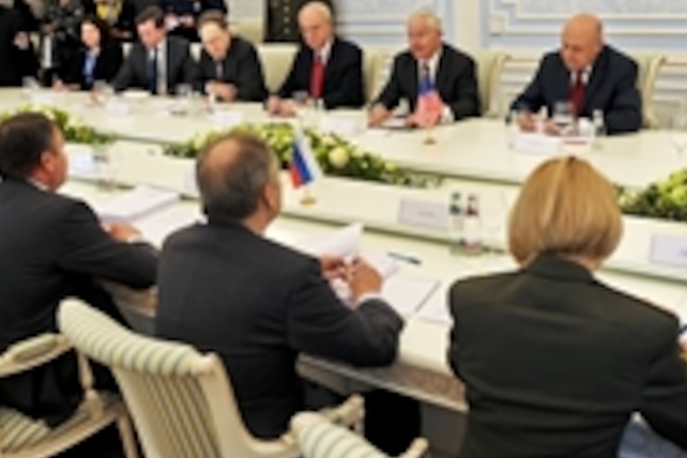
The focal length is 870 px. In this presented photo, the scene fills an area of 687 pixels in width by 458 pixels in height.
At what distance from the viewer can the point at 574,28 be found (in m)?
3.41

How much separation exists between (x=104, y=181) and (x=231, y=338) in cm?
168

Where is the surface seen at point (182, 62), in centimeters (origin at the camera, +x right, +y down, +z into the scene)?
(-93, -96, 494)

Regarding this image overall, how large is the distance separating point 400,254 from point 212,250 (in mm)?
729

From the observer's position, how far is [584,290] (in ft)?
4.19

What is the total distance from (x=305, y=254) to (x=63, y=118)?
2481 millimetres

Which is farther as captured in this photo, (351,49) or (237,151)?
(351,49)

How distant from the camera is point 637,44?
4.85 m

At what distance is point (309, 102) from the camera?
383 centimetres

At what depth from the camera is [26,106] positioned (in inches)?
162

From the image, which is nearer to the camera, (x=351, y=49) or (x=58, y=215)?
(x=58, y=215)

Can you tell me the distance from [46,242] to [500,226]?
1.13 meters

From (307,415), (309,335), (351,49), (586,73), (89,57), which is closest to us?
(307,415)

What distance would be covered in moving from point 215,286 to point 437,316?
0.51 metres

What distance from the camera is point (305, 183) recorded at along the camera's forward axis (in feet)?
8.36

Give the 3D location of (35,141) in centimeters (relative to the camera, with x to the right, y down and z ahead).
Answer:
(-76, -22, 211)

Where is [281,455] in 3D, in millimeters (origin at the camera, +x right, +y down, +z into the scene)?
(-114, 418, 1611)

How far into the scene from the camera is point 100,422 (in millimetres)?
2250

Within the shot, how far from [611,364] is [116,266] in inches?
50.4

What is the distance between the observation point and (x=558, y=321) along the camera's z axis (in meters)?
1.26

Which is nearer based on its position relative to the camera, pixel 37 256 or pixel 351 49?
pixel 37 256

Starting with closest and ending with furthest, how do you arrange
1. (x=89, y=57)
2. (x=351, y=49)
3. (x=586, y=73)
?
(x=586, y=73)
(x=351, y=49)
(x=89, y=57)

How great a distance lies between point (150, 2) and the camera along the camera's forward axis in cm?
621
